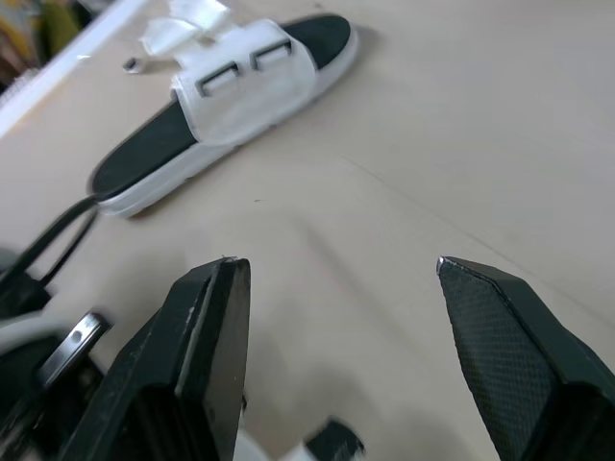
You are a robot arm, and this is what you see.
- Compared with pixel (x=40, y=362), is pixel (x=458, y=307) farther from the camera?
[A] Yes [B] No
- B
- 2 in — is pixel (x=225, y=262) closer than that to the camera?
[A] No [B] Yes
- A
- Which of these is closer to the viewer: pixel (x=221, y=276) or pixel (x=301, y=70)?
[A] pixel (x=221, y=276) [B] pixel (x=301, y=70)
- A
